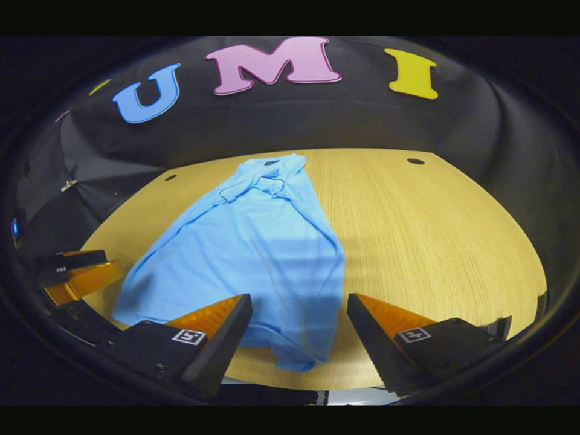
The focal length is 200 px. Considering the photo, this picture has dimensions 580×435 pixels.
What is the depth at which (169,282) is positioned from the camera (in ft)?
0.792

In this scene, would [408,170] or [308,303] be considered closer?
[308,303]

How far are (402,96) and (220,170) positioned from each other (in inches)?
31.39

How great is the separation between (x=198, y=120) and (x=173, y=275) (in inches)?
25.94

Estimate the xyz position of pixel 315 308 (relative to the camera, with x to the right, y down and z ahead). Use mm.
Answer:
(28, 117, 194)

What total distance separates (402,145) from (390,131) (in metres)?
0.091

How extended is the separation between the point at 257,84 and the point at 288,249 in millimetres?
677

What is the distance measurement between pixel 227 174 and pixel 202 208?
0.245 meters

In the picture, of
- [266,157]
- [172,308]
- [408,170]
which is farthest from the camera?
[266,157]

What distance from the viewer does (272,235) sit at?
1.039 feet

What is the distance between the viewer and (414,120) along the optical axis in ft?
1.898

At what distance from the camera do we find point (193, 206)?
0.419 m

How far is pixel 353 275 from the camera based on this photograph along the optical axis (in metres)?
0.227

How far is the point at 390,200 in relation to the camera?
369 millimetres

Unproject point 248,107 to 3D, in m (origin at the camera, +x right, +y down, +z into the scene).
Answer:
(-0.162, -0.477, 0.612)

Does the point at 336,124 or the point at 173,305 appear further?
the point at 336,124

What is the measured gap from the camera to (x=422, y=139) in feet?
2.088

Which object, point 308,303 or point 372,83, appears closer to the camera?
point 308,303

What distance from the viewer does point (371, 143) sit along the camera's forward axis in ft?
2.301

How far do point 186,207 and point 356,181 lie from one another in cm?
44.6

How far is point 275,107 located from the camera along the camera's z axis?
0.628m

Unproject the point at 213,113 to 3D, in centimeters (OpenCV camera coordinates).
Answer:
(-29.6, -45.4, 59.6)

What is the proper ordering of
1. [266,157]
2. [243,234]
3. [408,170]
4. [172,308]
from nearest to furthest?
[172,308] < [243,234] < [408,170] < [266,157]
